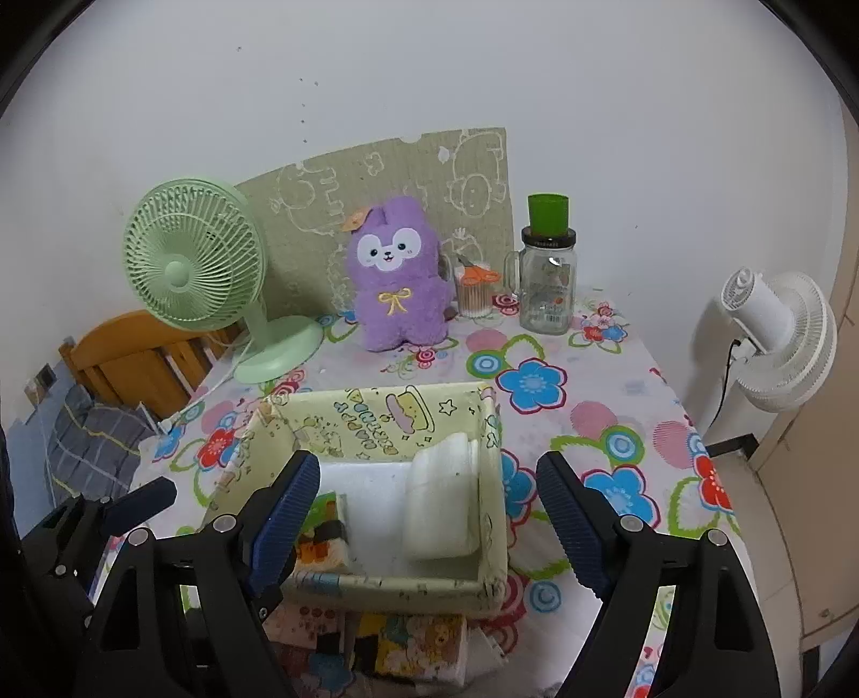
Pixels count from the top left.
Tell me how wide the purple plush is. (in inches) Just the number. 4.7
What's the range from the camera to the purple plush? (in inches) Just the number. 16.8
